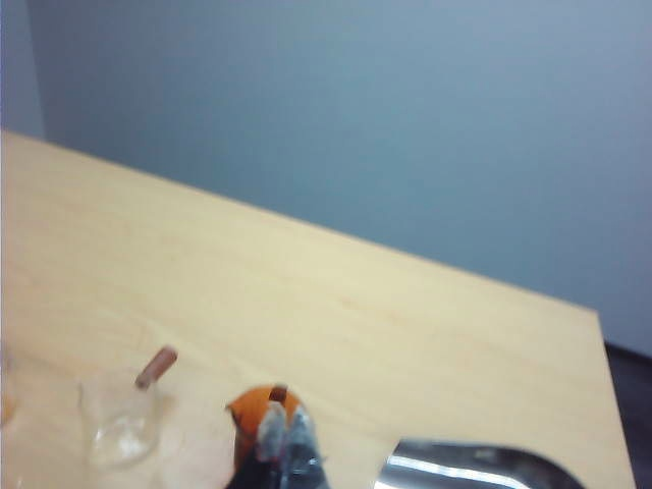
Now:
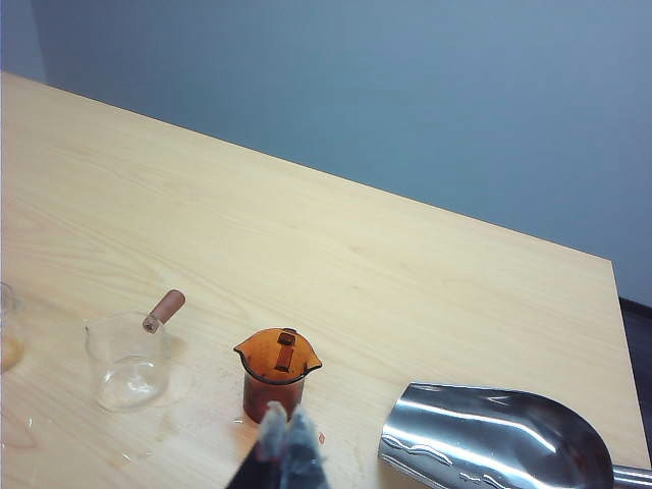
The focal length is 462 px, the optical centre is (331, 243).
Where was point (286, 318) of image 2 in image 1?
[278, 373]
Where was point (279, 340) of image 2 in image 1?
[270, 397]
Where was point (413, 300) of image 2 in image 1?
[402, 352]
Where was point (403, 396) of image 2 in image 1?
[395, 453]
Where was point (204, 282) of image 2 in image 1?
[196, 337]
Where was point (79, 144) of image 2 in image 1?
[77, 201]
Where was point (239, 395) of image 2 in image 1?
[230, 452]
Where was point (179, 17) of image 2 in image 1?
[176, 78]
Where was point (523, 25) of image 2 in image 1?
[501, 87]
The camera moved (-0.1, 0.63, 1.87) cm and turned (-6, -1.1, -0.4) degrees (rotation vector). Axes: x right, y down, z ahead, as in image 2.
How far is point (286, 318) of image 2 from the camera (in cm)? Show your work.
Same point in image 1: (278, 373)
Lens distortion: small
Without the rotation = (278, 373) rotated by (6, 1.1, 0.4) degrees = (287, 322)
Disparity in y = 322 - 318 = 4 px, too small to triangulate
Depth by eye: about 49.9 cm
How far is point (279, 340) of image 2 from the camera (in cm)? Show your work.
Same point in image 1: (270, 397)
Lens distortion: small
Without the rotation = (270, 397) rotated by (6, 1.1, 0.4) degrees = (280, 344)
Disparity in y = 344 - 340 = 4 px, too small to triangulate
Depth by eye: about 39.7 cm
